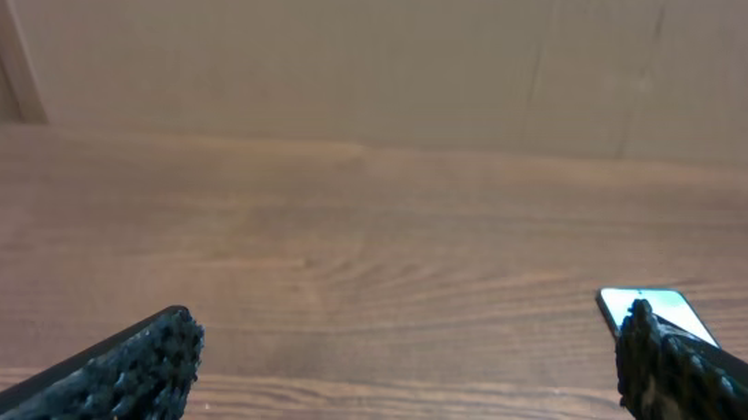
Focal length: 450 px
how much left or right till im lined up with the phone The side offset from the fingertips to the phone works out to 21.6 centimetres right.
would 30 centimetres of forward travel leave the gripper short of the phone No.
